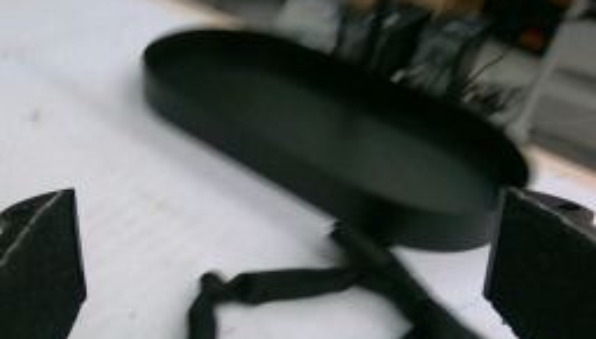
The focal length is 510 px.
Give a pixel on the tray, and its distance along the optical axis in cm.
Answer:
[321,132], 38.9 cm

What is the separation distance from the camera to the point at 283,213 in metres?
0.30

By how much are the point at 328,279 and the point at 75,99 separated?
0.795 feet

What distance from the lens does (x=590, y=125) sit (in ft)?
7.09

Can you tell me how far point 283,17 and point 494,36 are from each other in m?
1.10

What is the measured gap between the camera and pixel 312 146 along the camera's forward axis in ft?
1.22

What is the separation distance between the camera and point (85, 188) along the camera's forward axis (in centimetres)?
28.8

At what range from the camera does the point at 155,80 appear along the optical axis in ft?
1.14

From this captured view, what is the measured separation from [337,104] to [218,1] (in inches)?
98.88

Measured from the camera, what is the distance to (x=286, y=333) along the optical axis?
0.23m

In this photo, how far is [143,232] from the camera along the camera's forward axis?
266mm

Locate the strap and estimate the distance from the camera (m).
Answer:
[321, 330], 0.236 m

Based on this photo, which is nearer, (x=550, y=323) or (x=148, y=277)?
(x=550, y=323)

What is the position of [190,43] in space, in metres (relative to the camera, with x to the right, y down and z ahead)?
(-0.095, -0.110, 0.441)

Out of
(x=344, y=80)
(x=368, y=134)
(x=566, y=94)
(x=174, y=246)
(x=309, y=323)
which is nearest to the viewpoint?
(x=309, y=323)

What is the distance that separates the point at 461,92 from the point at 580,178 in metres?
1.60

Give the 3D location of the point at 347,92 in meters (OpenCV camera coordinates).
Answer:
(0.039, -0.063, 0.432)

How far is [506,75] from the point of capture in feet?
8.24

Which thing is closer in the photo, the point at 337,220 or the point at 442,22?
the point at 337,220
